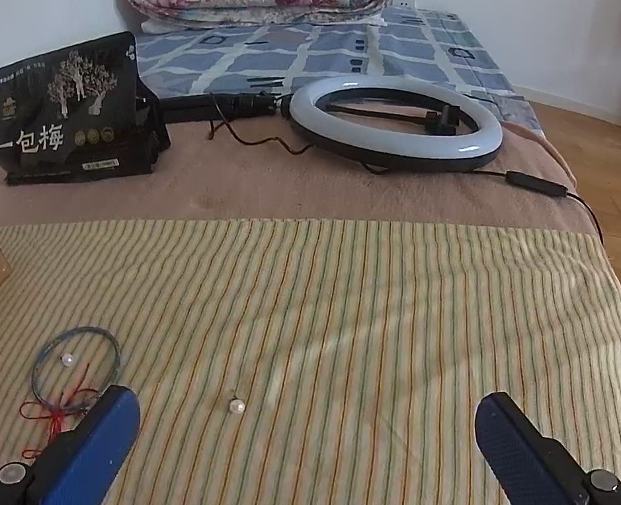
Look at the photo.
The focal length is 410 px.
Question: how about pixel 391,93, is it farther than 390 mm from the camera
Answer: yep

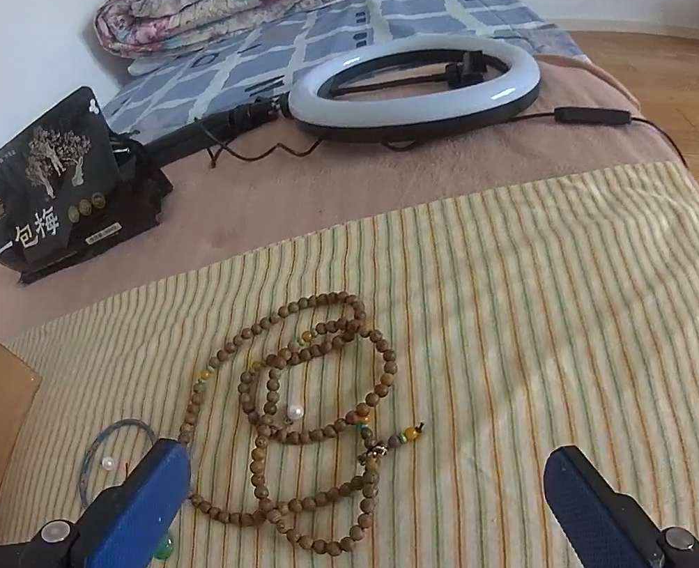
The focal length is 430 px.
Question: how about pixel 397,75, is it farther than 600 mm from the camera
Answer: nope

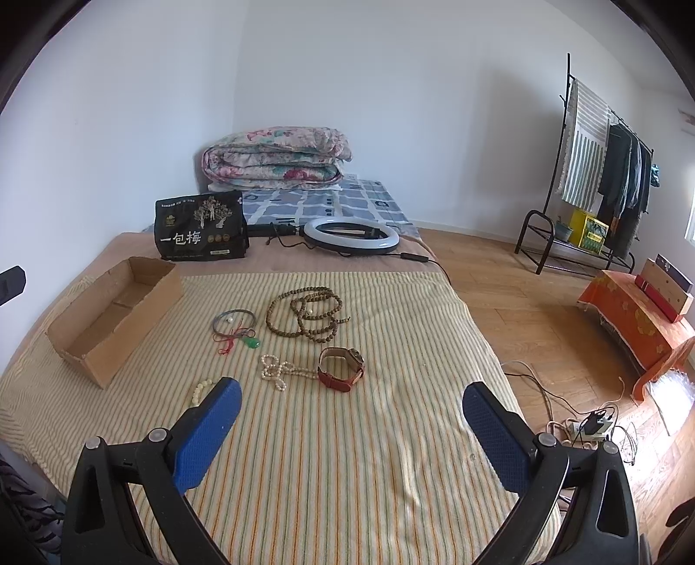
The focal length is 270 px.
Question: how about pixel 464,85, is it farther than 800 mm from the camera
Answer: yep

